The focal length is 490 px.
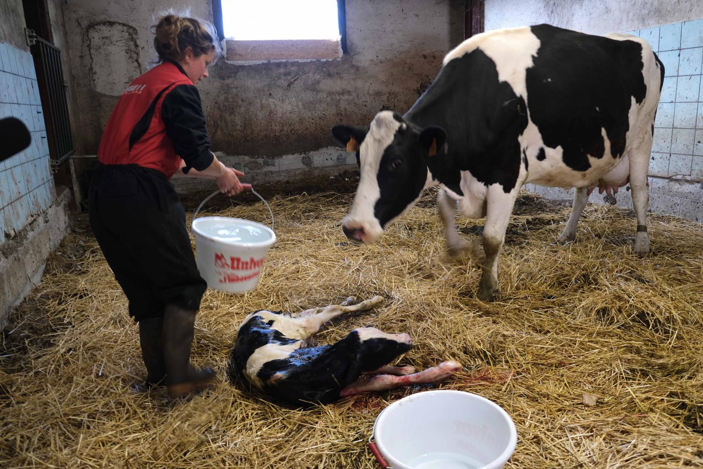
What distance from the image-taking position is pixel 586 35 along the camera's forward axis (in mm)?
3557

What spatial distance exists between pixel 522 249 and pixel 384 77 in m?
4.38

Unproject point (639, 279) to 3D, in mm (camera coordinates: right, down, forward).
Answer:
(1895, 294, 3240)

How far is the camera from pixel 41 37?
492cm

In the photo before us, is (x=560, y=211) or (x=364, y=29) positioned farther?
(x=364, y=29)

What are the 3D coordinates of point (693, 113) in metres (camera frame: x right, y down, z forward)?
(3.05, -1.07, 4.39)

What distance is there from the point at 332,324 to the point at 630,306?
1.72 meters

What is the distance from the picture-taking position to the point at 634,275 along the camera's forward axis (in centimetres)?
330

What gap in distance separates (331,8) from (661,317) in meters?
6.10

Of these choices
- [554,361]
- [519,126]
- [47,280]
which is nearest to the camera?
[554,361]

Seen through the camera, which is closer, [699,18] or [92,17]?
[699,18]

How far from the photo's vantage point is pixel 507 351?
97.5 inches

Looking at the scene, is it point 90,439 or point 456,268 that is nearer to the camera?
point 90,439

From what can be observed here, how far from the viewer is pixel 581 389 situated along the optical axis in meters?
2.17

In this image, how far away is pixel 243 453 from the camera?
187 cm

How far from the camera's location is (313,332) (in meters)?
2.69

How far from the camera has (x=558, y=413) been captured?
6.54 feet

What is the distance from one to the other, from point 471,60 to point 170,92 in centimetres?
195

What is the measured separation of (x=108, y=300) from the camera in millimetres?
3283

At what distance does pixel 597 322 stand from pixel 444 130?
4.51 ft

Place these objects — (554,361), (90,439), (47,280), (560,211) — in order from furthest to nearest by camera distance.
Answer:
(560,211) > (47,280) > (554,361) > (90,439)

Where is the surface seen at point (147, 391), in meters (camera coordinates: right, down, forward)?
(-0.91, 0.70, 2.19)

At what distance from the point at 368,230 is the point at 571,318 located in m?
1.33
